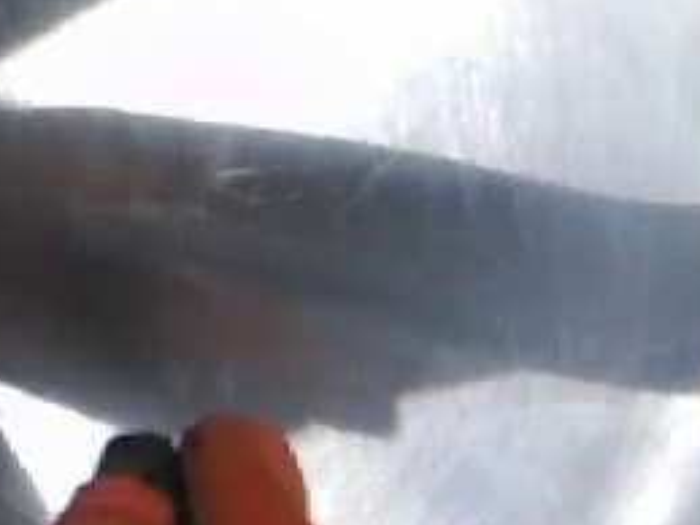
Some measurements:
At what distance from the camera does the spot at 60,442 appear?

15.0 cm

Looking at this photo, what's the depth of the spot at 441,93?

14.9 cm

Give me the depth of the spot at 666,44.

15.2 cm

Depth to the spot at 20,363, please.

14.7 cm

